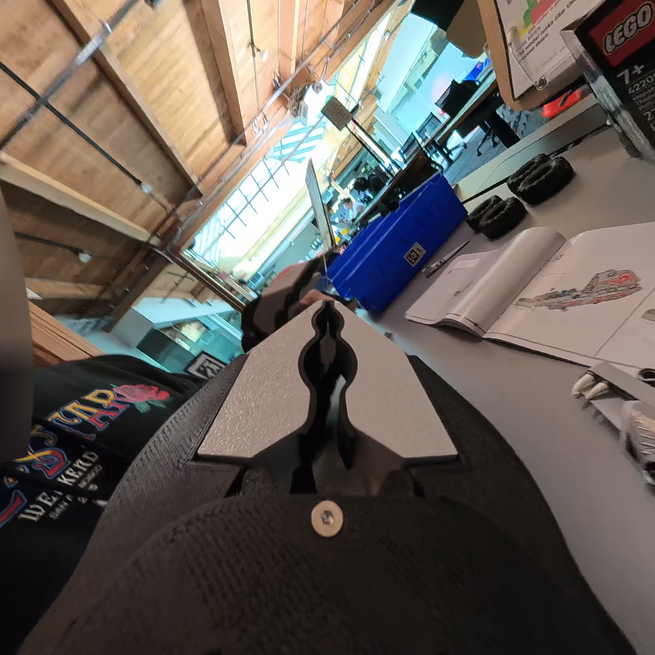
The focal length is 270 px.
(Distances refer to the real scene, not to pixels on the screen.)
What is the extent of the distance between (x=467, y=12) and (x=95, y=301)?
561.5cm

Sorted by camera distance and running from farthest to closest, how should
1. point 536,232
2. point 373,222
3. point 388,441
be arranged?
point 373,222
point 536,232
point 388,441

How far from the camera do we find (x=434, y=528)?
49 mm

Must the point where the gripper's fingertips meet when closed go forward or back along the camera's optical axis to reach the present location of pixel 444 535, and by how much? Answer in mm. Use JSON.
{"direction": "back", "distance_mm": 105}

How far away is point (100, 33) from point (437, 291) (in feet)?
9.851

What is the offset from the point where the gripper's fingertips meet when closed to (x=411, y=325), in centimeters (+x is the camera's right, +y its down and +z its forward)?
(12.8, 1.2, 26.5)

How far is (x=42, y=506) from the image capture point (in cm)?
18.5

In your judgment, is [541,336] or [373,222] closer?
[541,336]

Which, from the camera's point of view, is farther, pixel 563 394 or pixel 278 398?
pixel 563 394

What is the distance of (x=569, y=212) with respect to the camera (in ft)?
0.976

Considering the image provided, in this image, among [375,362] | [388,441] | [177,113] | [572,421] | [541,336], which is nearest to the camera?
[388,441]

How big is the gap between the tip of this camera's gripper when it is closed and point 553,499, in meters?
0.159

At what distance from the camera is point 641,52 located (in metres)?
0.181

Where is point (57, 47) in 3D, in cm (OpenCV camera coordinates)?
(-210.7, -218.9, 214.7)

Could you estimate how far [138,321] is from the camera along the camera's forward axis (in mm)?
4847

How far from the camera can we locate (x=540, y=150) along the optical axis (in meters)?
0.476

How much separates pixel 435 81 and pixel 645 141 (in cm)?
649.3

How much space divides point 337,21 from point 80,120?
4.359 meters

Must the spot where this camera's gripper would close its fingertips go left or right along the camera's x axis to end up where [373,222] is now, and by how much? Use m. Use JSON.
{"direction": "right", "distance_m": 0.155}

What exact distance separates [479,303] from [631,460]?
0.562 feet

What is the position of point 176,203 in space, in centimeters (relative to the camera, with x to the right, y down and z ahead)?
(-271.5, -221.9, 493.2)

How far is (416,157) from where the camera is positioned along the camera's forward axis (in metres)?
3.159

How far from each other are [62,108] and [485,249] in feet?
12.431

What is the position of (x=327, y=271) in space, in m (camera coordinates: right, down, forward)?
(0.001, -0.213, 1.043)

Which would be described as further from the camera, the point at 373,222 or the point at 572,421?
the point at 373,222

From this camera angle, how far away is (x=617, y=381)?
136 mm

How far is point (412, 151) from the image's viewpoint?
3.633 metres
